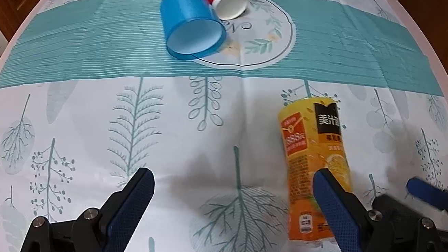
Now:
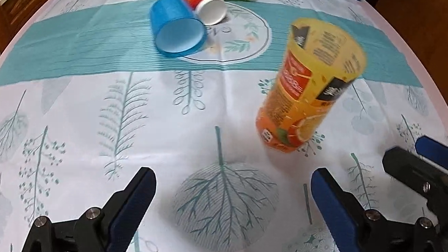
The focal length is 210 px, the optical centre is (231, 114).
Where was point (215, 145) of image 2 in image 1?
[233, 168]
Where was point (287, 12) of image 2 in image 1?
[312, 4]
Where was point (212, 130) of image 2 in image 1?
[230, 151]
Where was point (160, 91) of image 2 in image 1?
[174, 102]
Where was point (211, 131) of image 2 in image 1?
[229, 151]
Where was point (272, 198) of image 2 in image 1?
[287, 224]
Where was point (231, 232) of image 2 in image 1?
out of view
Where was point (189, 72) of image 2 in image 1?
[205, 79]
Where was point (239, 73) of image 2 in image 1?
[260, 81]
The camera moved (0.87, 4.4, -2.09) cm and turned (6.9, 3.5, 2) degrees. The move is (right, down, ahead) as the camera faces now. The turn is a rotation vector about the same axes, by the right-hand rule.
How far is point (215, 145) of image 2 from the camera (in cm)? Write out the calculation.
Same point in image 1: (233, 168)
Lens distortion: small
Corrected for the turn = (233, 168) rotated by (-6.9, -3.5, -2) degrees = (222, 196)
Shift in y = 196 − 145 = 51 px
Pixels from centre = 196 − 114 = 82 px
Depth = (focal length × move down − pixels from centre × move ahead) ÷ shift = (210 × 4.4 − 82 × (-2.09)) ÷ 51 = (924 − (-171.38)) ÷ 51 = 1095.38 ÷ 51 = 21.5 cm
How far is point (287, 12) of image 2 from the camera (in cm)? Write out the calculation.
Same point in image 1: (312, 4)
Lens distortion: too large to triangulate
Depth by eye ≈ 40.5 cm
